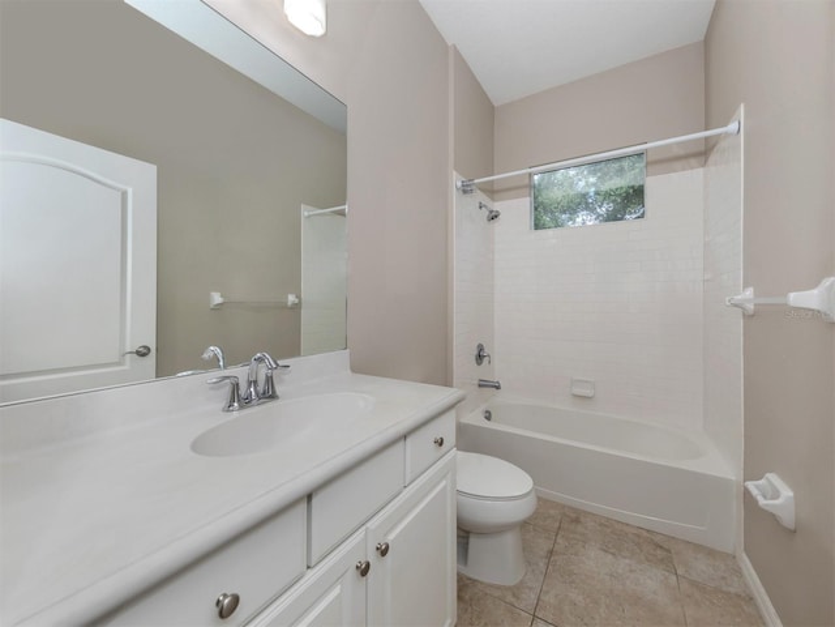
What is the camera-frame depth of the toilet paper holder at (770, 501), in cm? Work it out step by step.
Opposite edges: (745, 481), (794, 530)
True size across the line of sight ≈ 22.7 cm
Size in pixels = √((794 − 745)² + (530 − 481)²) = 69 px
Focal length ≈ 340 px
Distance from the camera = focal length × true size / size in pixels = 340 × 22.7 / 69 = 111.9 cm
